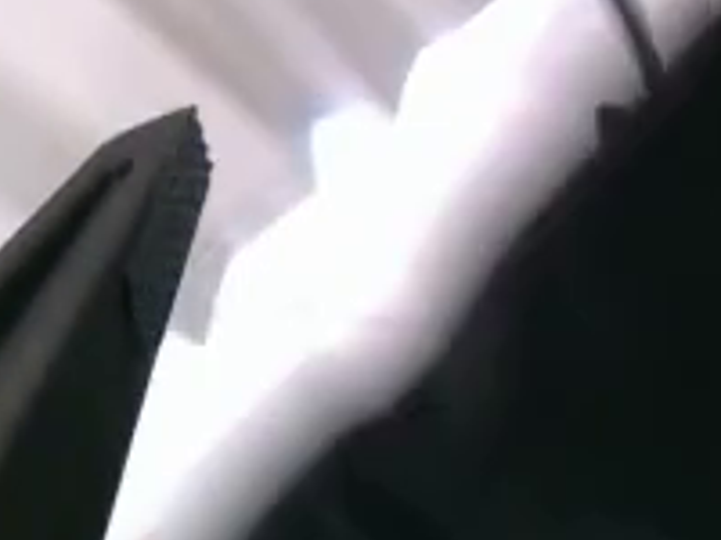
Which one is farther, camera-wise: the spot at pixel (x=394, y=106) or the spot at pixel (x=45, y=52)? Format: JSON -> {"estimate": "spot at pixel (x=394, y=106)"}
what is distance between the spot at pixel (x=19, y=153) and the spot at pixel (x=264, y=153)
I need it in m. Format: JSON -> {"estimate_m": 0.30}
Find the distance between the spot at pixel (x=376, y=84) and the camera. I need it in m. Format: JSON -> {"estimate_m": 1.57}
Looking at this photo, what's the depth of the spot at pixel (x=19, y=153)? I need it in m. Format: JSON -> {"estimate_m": 1.36}
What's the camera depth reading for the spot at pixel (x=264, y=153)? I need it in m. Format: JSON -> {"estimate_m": 1.53}
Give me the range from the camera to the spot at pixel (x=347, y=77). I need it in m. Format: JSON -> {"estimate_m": 1.54}
